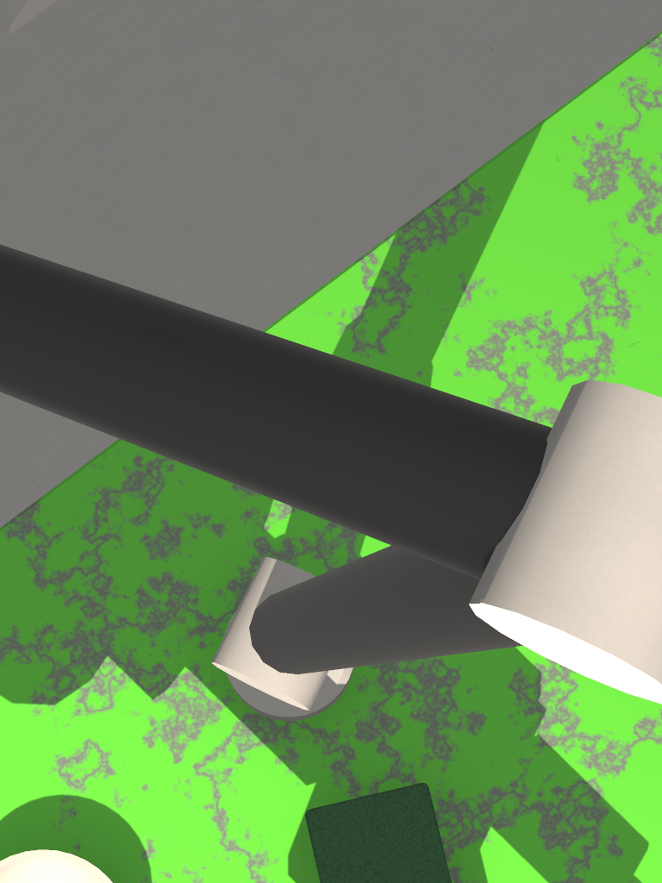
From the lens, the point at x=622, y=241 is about 4.1 feet away.
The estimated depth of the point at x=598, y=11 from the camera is 6.3 feet.
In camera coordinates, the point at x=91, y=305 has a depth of 2.0 feet.
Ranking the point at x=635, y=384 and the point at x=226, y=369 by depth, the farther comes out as the point at x=635, y=384.
